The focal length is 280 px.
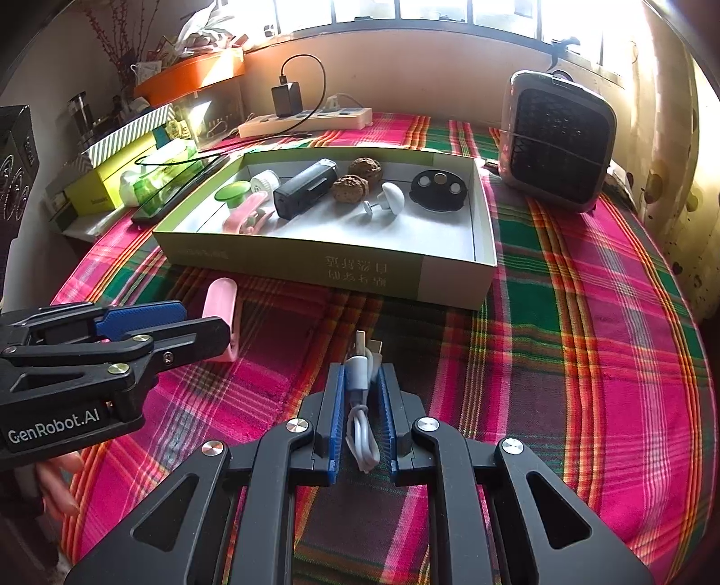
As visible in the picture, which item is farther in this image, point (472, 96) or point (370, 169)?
point (472, 96)

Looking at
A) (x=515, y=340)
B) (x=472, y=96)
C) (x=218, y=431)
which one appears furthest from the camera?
(x=472, y=96)

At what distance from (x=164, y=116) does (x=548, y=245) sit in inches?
25.12

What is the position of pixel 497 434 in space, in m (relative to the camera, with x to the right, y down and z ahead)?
(0.064, 0.061, 0.106)

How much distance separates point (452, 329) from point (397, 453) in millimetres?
88

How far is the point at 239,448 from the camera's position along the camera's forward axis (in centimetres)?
6.9

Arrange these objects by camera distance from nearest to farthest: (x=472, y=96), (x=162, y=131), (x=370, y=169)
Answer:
(x=370, y=169), (x=472, y=96), (x=162, y=131)

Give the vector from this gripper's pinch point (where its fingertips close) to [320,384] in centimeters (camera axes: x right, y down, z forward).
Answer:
(-1.9, 0.4, 0.0)

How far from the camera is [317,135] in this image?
0.378 meters

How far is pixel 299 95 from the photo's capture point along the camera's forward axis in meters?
0.405

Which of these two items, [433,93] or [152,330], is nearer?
[152,330]

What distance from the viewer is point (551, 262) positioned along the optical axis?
0.170m

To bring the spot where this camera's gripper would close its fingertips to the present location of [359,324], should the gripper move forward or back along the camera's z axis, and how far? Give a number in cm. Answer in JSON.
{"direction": "forward", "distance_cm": 2.0}

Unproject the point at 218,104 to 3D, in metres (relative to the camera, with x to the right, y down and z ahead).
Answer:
(-0.318, -0.450, 0.451)

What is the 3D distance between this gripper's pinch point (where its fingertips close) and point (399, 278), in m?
0.055

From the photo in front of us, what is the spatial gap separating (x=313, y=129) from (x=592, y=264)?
442 mm

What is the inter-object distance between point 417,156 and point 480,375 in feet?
0.633

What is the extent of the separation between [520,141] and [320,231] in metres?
0.204

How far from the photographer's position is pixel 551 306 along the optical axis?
14.6cm

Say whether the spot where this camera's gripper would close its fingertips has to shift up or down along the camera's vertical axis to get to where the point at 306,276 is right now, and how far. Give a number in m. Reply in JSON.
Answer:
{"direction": "up", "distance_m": 0.051}

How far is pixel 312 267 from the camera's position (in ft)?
0.507

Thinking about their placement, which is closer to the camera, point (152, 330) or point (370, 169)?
point (152, 330)

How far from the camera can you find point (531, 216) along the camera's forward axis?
209 mm

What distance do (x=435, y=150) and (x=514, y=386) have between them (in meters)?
0.306

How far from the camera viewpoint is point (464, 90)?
390mm

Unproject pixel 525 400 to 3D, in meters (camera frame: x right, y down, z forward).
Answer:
(0.083, 0.049, 0.113)

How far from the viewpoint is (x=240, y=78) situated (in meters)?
0.461
